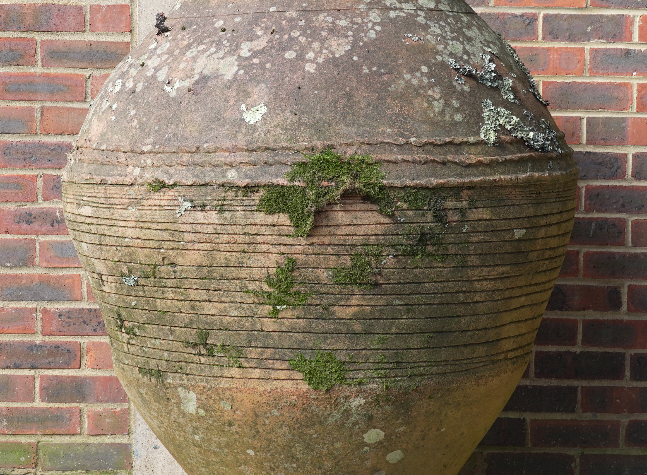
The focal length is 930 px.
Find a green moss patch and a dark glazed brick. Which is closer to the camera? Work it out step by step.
Green moss patch: pixel (281, 289), depth ≈ 158.0 cm
Dark glazed brick: pixel (83, 53), depth ≈ 229.2 cm
Comparison: 158.0 < 229.2
Closer: green moss patch
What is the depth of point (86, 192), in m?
1.70
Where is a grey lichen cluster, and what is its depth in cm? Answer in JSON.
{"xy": [518, 128], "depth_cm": 165.3}
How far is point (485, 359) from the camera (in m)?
1.70
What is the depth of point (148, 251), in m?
1.63
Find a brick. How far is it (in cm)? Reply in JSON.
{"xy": [579, 365], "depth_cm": 235.3}
